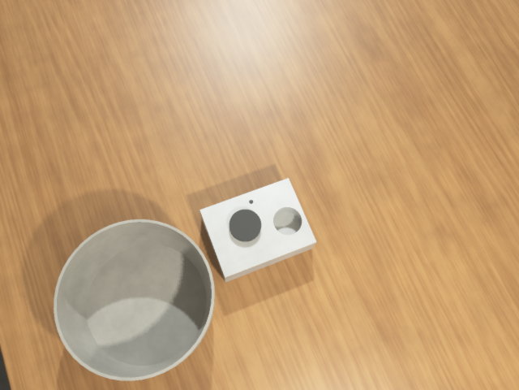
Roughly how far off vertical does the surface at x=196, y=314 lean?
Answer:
90 deg
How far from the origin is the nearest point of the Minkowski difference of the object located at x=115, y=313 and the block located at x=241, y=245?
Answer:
16 millimeters
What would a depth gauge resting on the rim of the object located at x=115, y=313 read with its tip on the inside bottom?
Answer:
80 millimeters
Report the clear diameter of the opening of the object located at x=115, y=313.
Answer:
182 millimeters
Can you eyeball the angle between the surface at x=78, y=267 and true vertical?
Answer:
5 deg
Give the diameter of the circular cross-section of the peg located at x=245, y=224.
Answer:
43 millimeters
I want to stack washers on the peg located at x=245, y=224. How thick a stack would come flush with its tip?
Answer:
8 millimeters
